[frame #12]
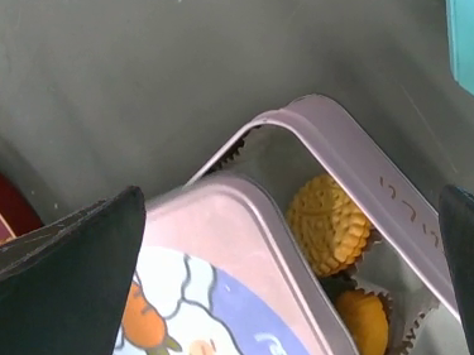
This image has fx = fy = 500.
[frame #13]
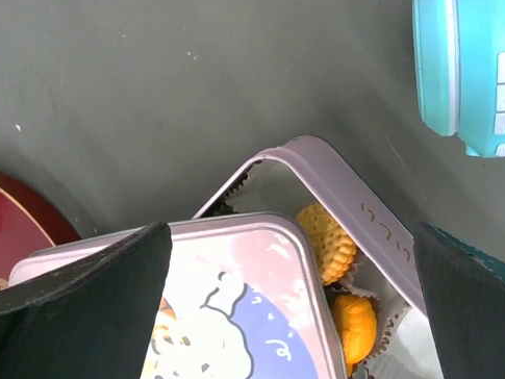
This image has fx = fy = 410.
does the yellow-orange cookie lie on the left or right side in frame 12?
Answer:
right
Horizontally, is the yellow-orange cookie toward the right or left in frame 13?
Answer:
right
